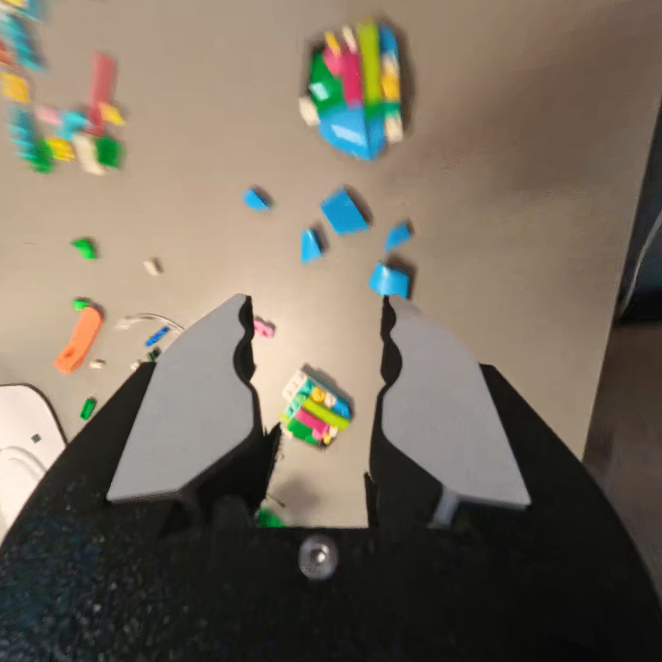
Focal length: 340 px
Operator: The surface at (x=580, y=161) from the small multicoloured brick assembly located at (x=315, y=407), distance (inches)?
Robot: About 7.4 in, straight-line.
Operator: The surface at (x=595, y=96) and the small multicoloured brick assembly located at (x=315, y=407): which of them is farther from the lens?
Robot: The small multicoloured brick assembly located at (x=315, y=407) is the more distant one.
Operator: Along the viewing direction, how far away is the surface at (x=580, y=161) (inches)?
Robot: The camera is 6.1 in from the surface at (x=580, y=161).
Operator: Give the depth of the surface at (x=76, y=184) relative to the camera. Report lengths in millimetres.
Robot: I'd say 230 mm.
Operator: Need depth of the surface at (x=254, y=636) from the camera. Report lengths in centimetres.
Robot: About 4.3 cm from the camera.
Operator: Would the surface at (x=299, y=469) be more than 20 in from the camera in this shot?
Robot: no
